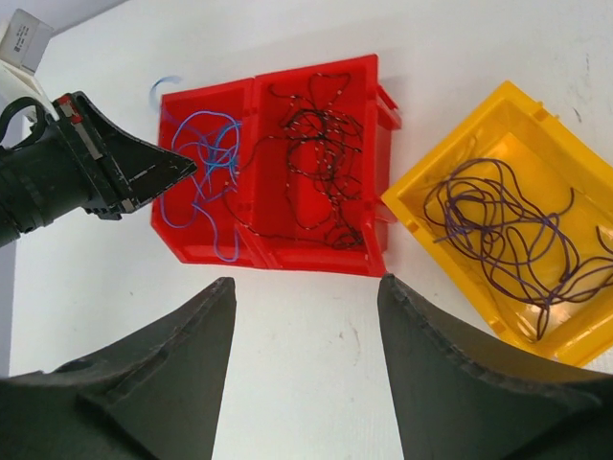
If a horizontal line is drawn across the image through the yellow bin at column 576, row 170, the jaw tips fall below it.
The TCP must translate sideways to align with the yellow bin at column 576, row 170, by 0.183 m to the right.
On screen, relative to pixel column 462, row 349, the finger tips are higher.
